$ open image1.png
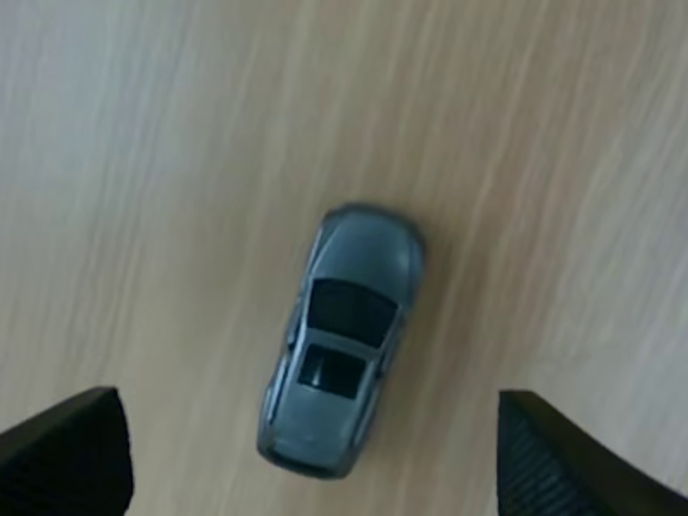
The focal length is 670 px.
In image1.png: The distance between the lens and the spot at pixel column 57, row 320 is 7.5 inches.
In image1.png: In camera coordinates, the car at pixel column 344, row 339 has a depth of 6.2 inches.
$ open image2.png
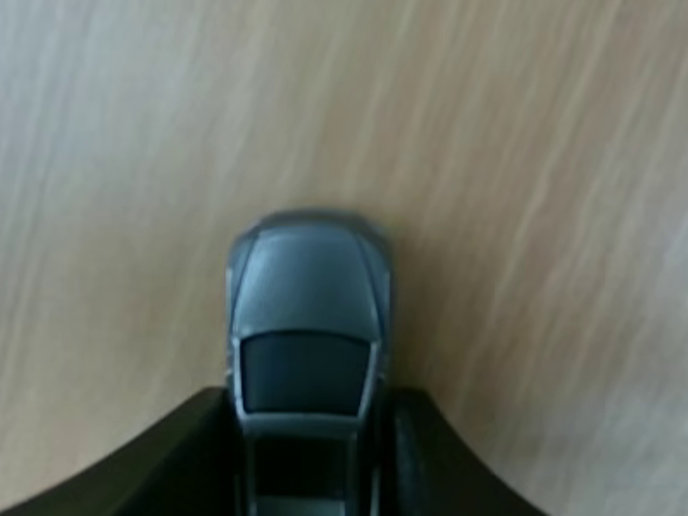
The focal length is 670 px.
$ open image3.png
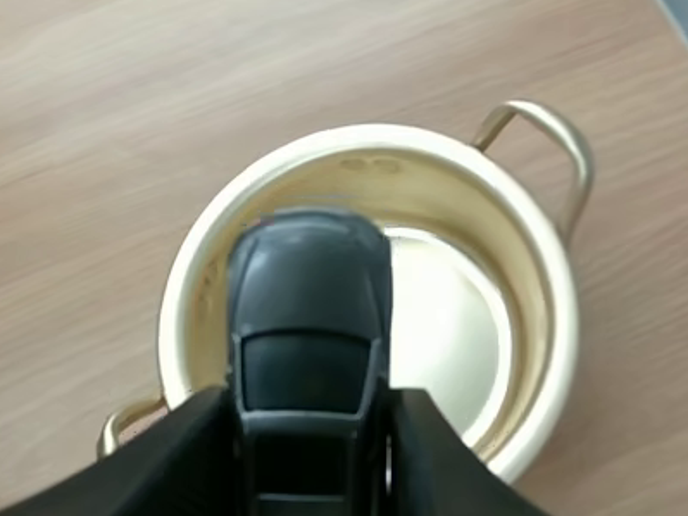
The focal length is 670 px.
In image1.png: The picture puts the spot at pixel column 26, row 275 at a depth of 7.4 inches.
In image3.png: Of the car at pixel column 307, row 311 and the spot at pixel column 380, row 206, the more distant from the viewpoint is the spot at pixel column 380, row 206.
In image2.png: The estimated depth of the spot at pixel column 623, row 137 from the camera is 3.8 inches.
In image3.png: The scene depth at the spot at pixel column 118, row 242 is 15.9 inches.
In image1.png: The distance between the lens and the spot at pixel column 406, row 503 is 7.3 inches.
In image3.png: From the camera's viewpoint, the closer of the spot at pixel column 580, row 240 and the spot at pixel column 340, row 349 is the spot at pixel column 340, row 349.
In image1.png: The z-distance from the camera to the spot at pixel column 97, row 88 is 7.0 inches.
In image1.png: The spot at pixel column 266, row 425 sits 6.5 inches from the camera.
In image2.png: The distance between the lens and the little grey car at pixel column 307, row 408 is 3.8 inches.
